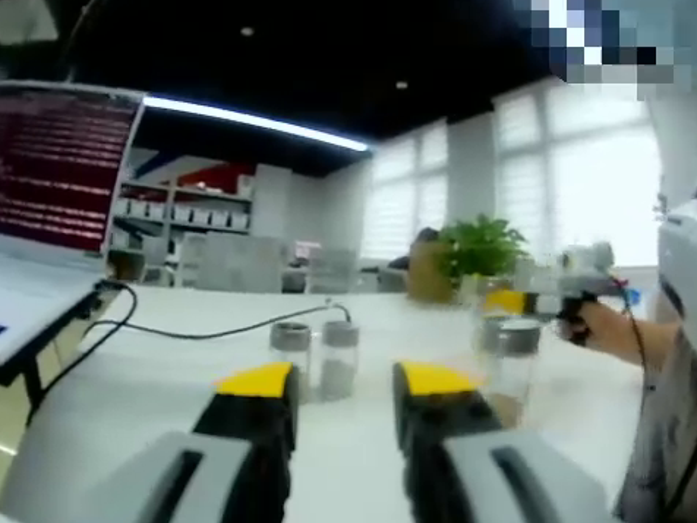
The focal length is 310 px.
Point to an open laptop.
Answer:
(32,167)

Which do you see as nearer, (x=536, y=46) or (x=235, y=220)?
(x=536, y=46)

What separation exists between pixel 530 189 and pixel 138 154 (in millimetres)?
5943

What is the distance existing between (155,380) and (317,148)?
5260mm

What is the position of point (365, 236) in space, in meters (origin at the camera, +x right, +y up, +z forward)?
(0.264, 0.389, 4.773)

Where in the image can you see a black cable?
(213, 336)

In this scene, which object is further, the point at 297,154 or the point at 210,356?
the point at 297,154

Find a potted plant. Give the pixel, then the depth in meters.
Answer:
(479, 248), 1.084 meters

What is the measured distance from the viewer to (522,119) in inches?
96.51

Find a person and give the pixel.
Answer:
(656,345)

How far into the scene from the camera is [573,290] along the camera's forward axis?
320 mm

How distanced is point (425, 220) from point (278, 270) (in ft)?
8.056

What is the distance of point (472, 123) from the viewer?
118.49 inches

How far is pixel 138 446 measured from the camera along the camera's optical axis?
0.172 m

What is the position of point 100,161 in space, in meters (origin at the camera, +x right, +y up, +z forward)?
(-0.306, 0.112, 0.267)

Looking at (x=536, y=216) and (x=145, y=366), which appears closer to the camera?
(x=145, y=366)

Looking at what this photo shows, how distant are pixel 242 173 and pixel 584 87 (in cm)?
528.6

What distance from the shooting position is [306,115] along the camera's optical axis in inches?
152.78

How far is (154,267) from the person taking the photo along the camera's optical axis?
2.737 meters

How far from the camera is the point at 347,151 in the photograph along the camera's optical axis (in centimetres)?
500.5

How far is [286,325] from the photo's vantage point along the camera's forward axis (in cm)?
33.9
